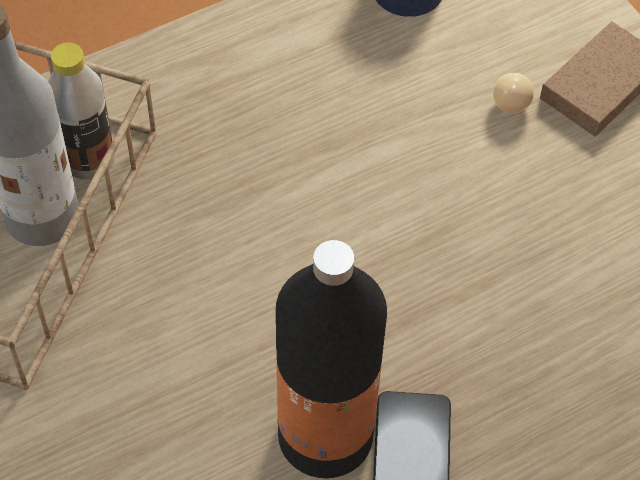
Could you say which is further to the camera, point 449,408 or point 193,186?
point 193,186

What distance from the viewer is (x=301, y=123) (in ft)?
4.990

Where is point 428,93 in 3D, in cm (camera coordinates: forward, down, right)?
(154.5, -15.7, 11.6)

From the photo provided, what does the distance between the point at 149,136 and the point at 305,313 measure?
0.462 m

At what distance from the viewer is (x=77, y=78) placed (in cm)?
136.4

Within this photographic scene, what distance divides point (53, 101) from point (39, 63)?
1.231 m

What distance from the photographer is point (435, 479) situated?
129.9 cm

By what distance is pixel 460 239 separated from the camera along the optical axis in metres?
1.447

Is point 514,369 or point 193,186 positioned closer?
point 514,369

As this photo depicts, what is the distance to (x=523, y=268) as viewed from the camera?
1.430m

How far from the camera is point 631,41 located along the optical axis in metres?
1.556

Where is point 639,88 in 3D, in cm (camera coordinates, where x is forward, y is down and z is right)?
(153.4, -16.1, 34.0)

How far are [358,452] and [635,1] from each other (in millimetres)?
1538

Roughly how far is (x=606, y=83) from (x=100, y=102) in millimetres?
532

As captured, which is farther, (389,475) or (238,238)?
(238,238)

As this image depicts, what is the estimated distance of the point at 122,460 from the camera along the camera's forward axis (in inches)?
51.70

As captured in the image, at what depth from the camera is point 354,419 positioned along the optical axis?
1.215 meters

